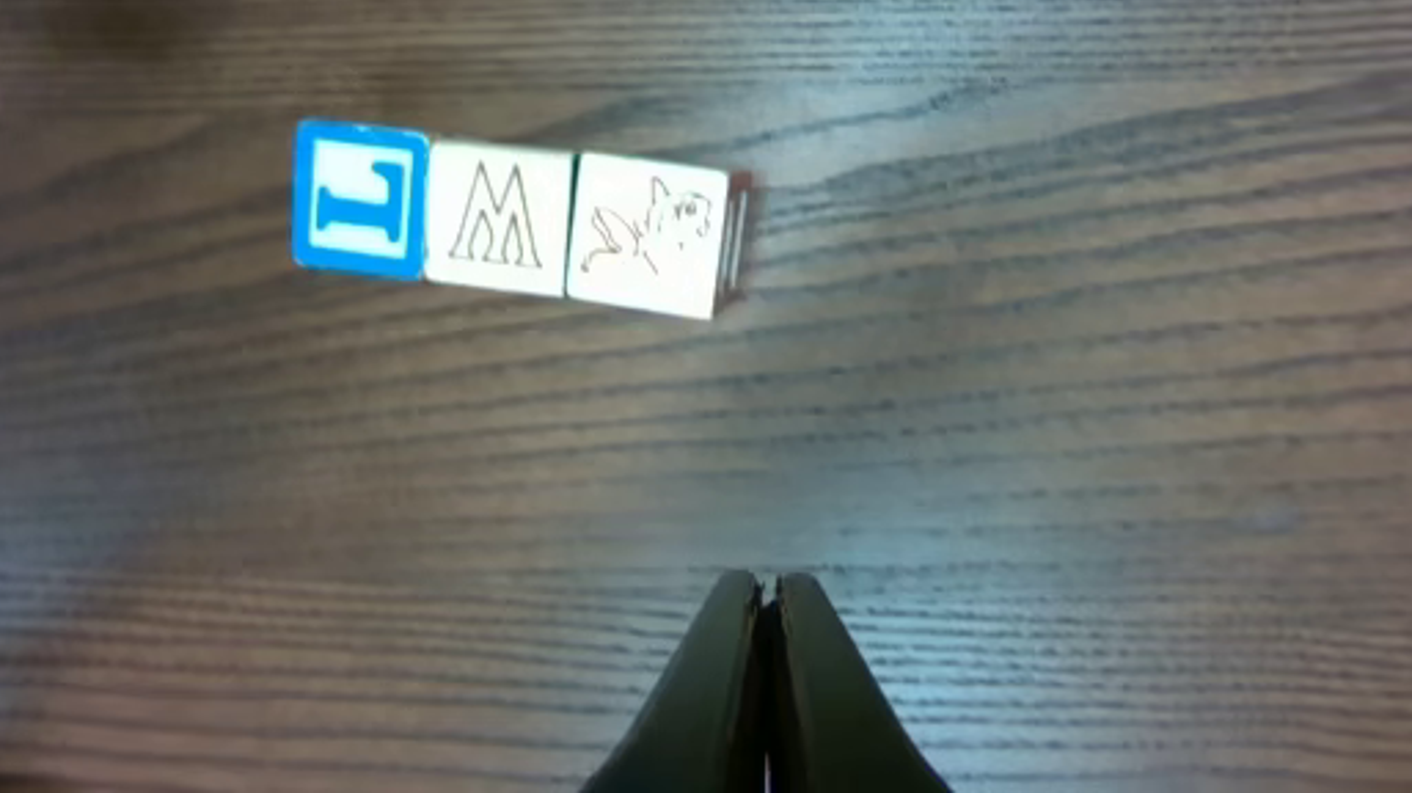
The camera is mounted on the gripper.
To grasp the pale block at <499, 185>, what opening width is needed?
1.2 inches.
